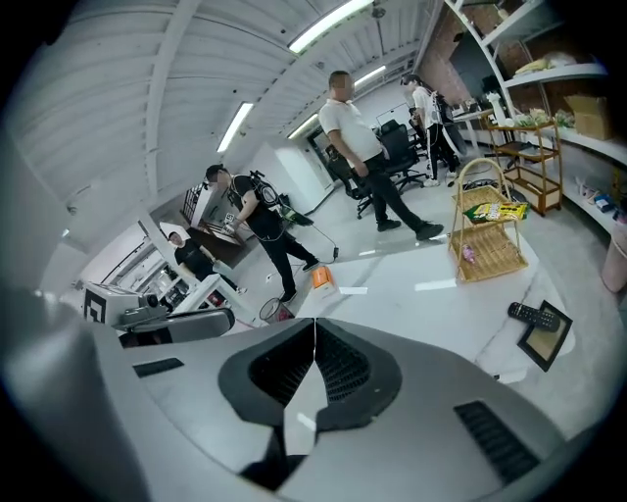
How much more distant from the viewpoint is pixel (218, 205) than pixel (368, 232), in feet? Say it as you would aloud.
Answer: ten feet
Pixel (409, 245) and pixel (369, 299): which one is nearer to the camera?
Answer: pixel (369, 299)
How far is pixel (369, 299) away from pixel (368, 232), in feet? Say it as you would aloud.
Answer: five feet
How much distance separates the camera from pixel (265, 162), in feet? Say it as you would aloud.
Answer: fourteen feet
